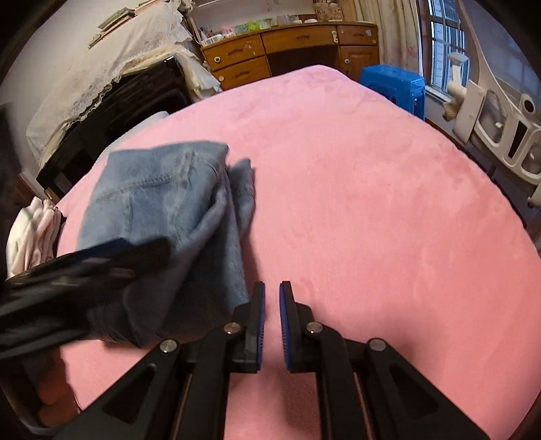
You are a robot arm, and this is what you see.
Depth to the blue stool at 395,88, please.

620 millimeters, roughly.

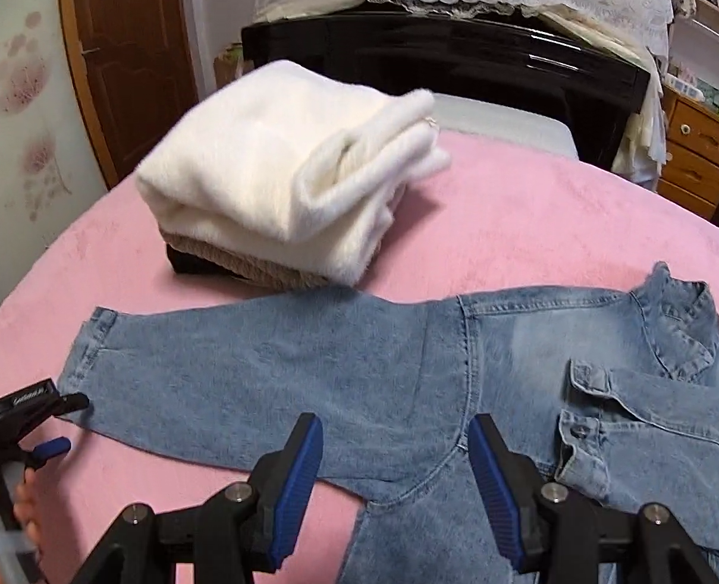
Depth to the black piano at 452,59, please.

1024 millimeters, roughly.

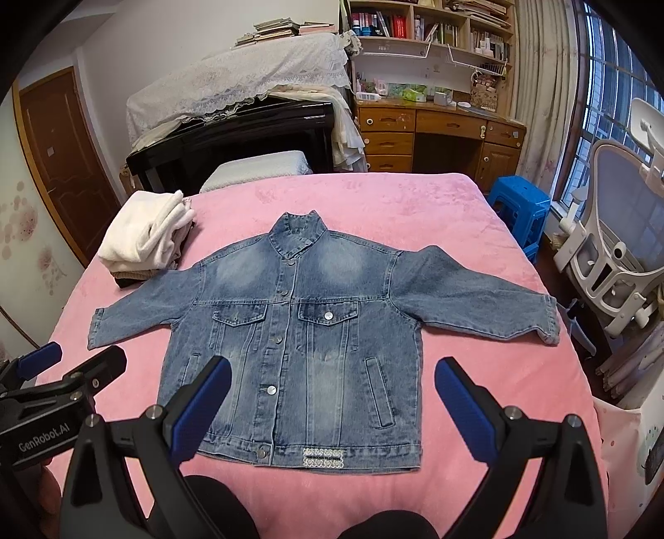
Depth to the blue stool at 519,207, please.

960 millimeters, roughly.

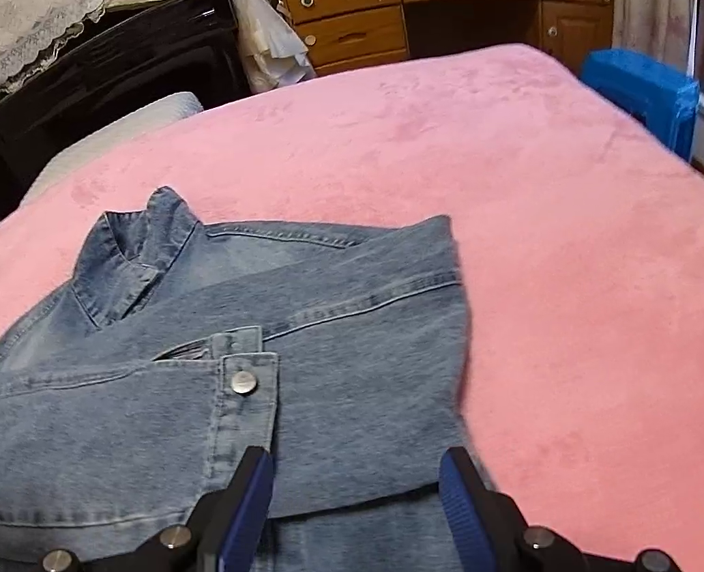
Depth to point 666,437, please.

187 millimeters, roughly.

